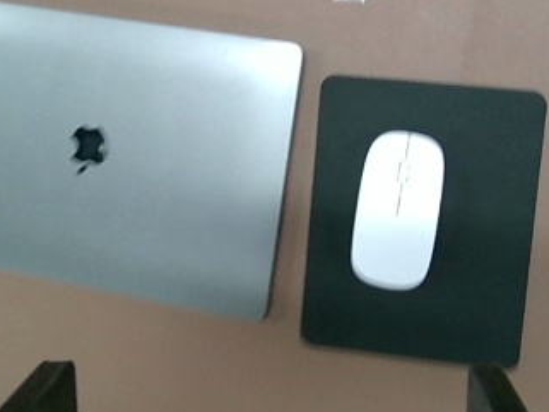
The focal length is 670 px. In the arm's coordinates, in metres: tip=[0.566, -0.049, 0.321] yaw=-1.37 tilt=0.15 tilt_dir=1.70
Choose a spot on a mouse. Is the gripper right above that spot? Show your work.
Mouse: at (399, 202)
Where the gripper would land: (368, 181)
Offset right in the picture ≈ 0.023 m
Offset up in the picture ≈ -0.015 m
Picture right, in the arm's axes = (cos(yaw), sin(yaw)) = (cos(-1.37), sin(-1.37)) = (0.199, -0.980)
Picture up, in the arm's axes = (-sin(yaw), cos(yaw)) = (0.980, 0.199)
Move = offset right · picture right + offset up · picture up = 0.023 · (0.199, -0.980) + (-0.015) · (0.980, 0.199) = (-0.010, -0.026) m
Goal = tip + move = (0.566, -0.049) + (-0.010, -0.026) = (0.556, -0.075) m
Distance to move = √((-0.010)² + (-0.026)²) = 0.028 m
Lined up (within 0.02 m)? 0.028 ≥ 0.02, so no
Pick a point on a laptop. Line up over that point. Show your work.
Laptop: at (98, 151)
Where the gripper would land: (368, 181)
Offset right in the picture ≈ -0.208 m
Offset up in the picture ≈ 0.021 m
Picture right, in the arm's axes = (cos(yaw), sin(yaw)) = (cos(-1.37), sin(-1.37)) = (0.199, -0.980)
Picture up, in the arm's axes = (-sin(yaw), cos(yaw)) = (0.980, 0.199)
Move = offset right · picture right + offset up · picture up = -0.208 · (0.199, -0.980) + 0.021 · (0.980, 0.199) = (-0.021, 0.208) m
Goal = tip + move = (0.566, -0.049) + (-0.021, 0.208) = (0.545, 0.159) m
Distance to move = √((-0.021)² + 0.208²) = 0.209 m
Lined up already (within 0.02 m)? 0.209 ≥ 0.02, so no
